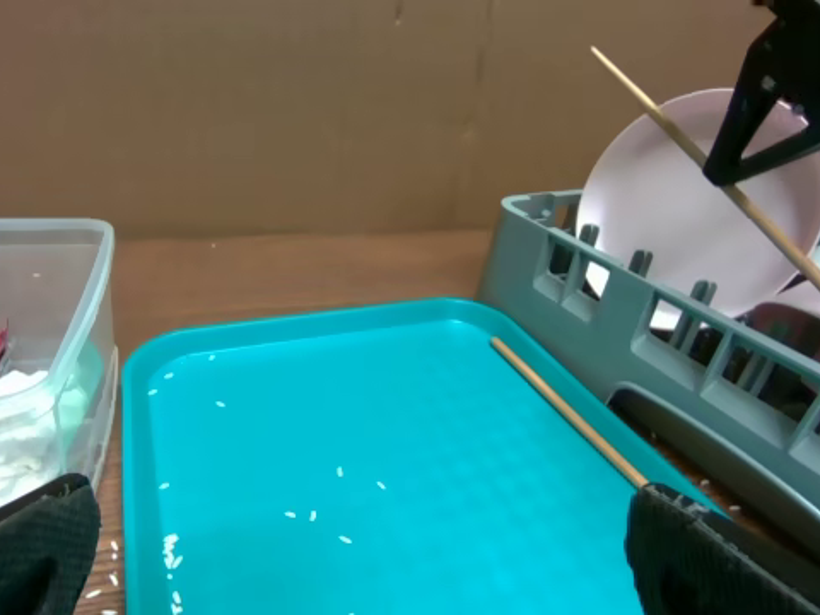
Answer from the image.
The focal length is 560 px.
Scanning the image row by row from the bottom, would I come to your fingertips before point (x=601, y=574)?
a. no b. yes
a
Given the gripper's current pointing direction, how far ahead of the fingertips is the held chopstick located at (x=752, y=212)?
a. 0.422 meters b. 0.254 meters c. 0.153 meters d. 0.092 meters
b
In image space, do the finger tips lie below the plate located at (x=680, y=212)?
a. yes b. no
a
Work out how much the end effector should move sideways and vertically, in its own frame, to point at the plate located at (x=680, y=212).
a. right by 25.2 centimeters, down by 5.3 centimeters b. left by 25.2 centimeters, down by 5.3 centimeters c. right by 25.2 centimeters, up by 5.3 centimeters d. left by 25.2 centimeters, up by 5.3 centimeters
a
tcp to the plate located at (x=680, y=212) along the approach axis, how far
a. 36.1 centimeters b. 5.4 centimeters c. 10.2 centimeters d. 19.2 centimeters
a
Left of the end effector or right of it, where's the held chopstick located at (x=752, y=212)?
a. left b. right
b
